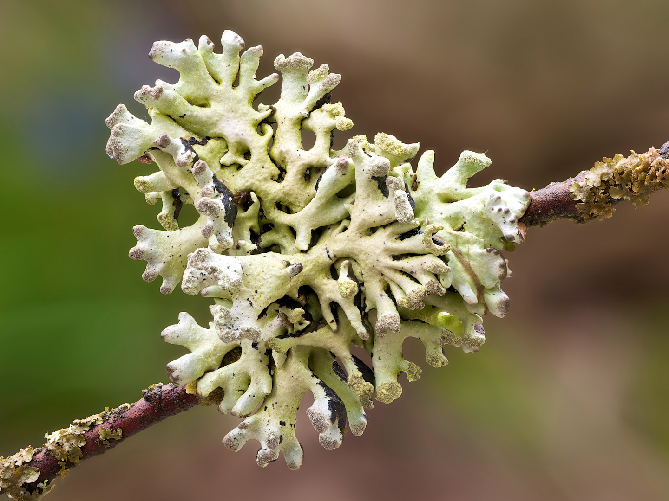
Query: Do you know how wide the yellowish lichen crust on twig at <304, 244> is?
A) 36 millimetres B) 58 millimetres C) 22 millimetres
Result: A
